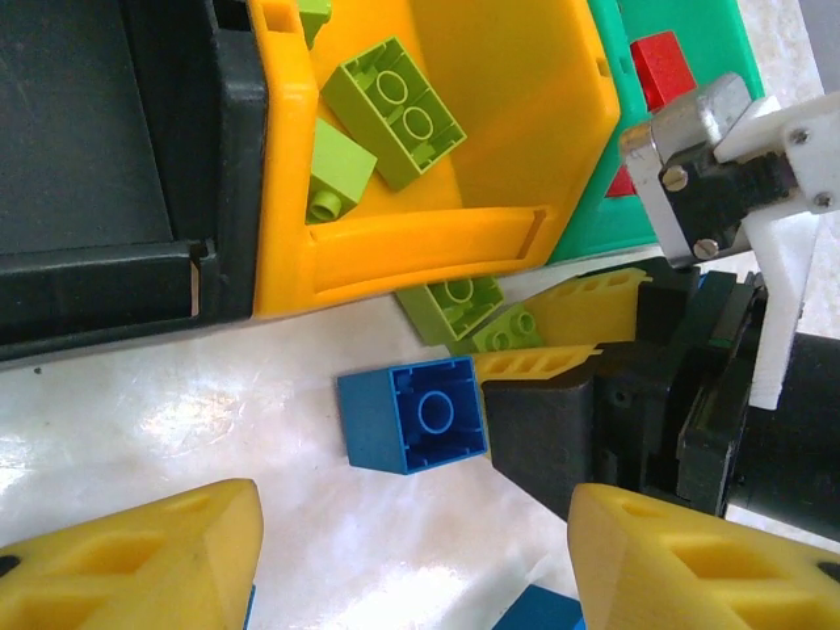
Q1. How far away is the orange-yellow bin at [420, 250] from the hand's fingertips? Roughly is fine.
A1. 94 mm.

Q2. How far away is the black bin at [80, 133] from the hand's fingertips? Roughly is fine.
A2. 149 mm.

Q3. How far away is the blue brick from the hand's fingertips? Roughly is fine.
A3. 71 mm.

